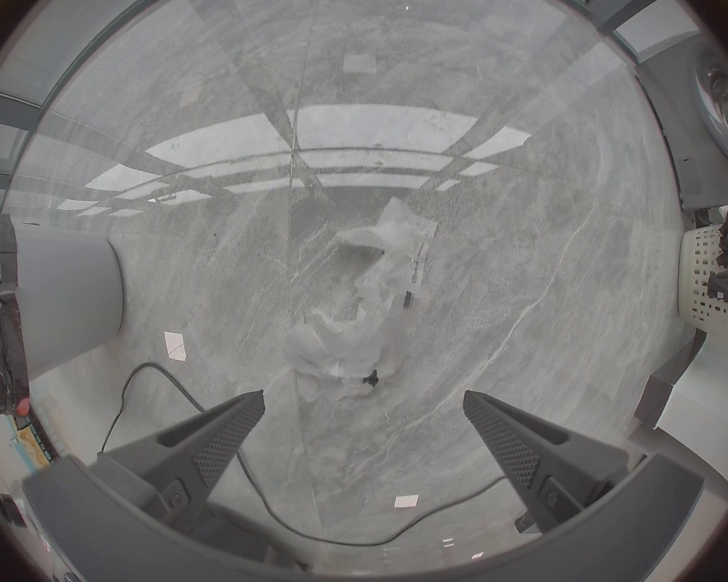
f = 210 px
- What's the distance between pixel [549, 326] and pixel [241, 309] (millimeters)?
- 386 mm
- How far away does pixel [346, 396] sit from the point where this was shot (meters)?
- 0.232 m
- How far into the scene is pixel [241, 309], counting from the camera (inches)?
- 8.5 in
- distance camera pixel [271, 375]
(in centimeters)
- 22.8 cm
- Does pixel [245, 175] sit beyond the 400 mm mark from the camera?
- no
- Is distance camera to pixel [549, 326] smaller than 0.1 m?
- no
